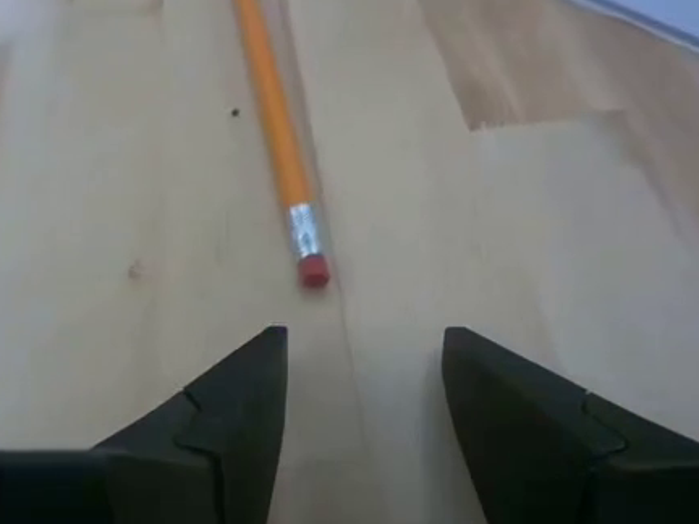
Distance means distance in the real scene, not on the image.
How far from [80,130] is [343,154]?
0.08 m

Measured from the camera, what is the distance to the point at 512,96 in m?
0.15

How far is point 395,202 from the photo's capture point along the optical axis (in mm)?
135

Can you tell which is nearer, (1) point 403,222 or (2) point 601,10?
(1) point 403,222

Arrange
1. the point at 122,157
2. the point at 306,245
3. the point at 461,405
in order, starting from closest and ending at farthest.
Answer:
the point at 461,405, the point at 306,245, the point at 122,157

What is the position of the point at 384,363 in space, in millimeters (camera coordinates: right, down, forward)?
(7, 22, 116)

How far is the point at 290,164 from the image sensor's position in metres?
0.14

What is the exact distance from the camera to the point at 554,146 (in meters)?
0.14

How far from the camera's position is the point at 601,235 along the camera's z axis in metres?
0.13

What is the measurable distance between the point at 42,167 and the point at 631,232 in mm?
157

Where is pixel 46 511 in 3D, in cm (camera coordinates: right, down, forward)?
(-2.1, 1.8, 3.6)

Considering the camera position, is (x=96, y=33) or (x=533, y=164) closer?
(x=533, y=164)

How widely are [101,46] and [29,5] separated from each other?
0.04 metres

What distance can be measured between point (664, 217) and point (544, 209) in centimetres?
2.9

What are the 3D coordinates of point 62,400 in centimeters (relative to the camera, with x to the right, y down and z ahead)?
(-6.4, 3.1, 11.3)

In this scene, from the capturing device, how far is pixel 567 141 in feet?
0.48

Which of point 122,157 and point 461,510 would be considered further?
point 122,157

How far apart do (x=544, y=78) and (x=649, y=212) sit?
0.05m

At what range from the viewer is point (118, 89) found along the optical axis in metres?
0.16

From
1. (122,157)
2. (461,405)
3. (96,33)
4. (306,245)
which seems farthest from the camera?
(96,33)

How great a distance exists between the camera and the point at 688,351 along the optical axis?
0.390 ft

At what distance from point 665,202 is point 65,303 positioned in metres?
0.15

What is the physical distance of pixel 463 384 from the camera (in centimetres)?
9.7
